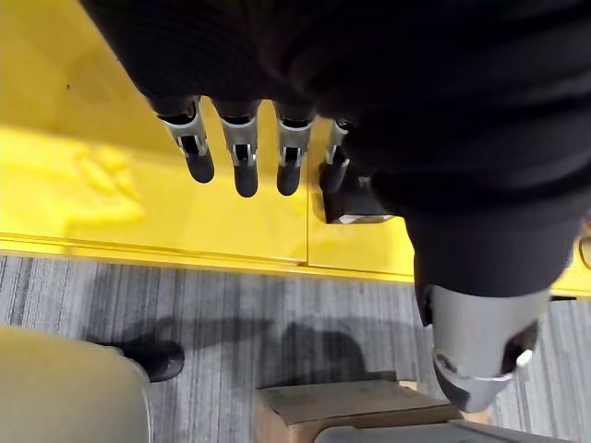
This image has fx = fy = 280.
Operator: Tell me the distance from the viewpoint to pixel [247, 226]. No need to be exact.
Robot: 329 millimetres
Operator: Let me check the distance from pixel [8, 149] to pixel [49, 53]. No need to be exact.
Robot: 117 millimetres
Operator: Tell me how far into the scene pixel [521, 209] sits, measured from the camera. No need to be exact.
Robot: 62 millimetres
Operator: Less than 600 millimetres from the camera: is that where pixel [49, 53] is? Yes or no?
Robot: yes
Operator: Find out if pixel [288, 299] is farther than 270 millimetres from the camera
Yes or no?
Robot: yes
Operator: So is pixel [43, 343] further from the camera than 60 millimetres, would you say? Yes or no?
Robot: yes
